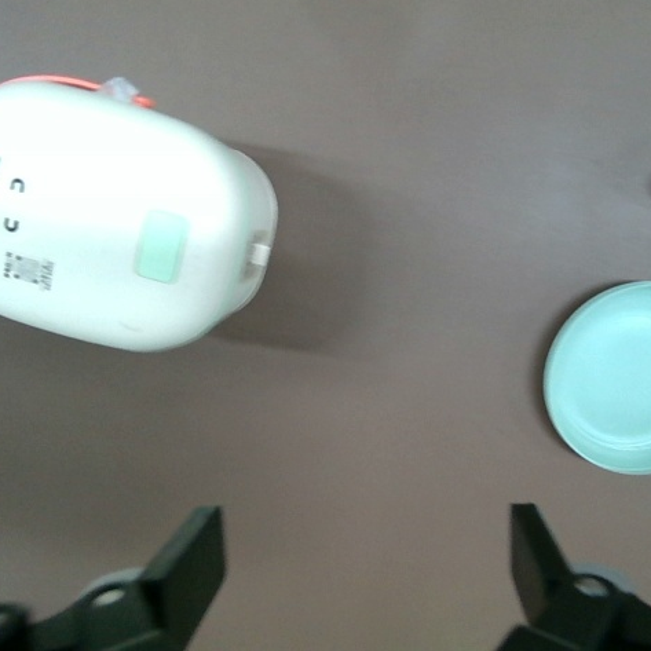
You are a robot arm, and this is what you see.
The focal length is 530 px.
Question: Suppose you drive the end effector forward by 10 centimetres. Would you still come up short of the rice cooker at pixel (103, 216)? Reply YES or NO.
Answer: YES

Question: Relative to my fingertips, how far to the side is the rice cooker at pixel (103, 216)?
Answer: Left by 18 centimetres

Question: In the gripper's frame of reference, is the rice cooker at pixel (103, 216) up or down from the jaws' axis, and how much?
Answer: Up by 10 centimetres

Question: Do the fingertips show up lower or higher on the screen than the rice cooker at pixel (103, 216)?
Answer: Lower

